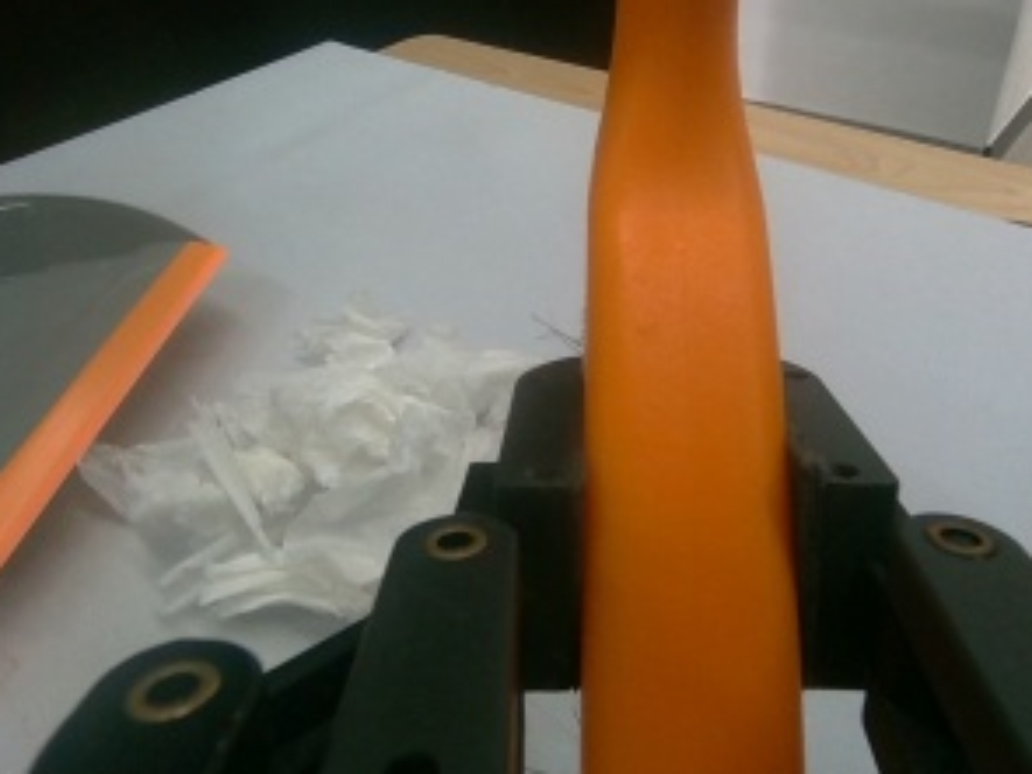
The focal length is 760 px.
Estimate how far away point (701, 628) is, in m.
0.075
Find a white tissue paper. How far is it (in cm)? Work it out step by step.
Location: (271, 502)
Edge pixels: (168, 565), (532, 362)
Size in the image = sqrt((532 - 168)^2 + (565 - 362)^2) = 417 px
Actual size ≈ 13.5 cm
Depth = focal length * actual size / size in the image = 760 * 13.5 / 417 = 24.6 cm
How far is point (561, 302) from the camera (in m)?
0.332
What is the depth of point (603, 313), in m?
0.090
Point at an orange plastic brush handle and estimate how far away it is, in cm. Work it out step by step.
Location: (690, 569)
Edge pixels: (588, 381), (777, 376)
Size in the image = sqrt((777 - 588)^2 + (381 - 376)^2) = 189 px
Actual size ≈ 2.1 cm
Depth = focal length * actual size / size in the image = 760 * 2.1 / 189 = 8.4 cm
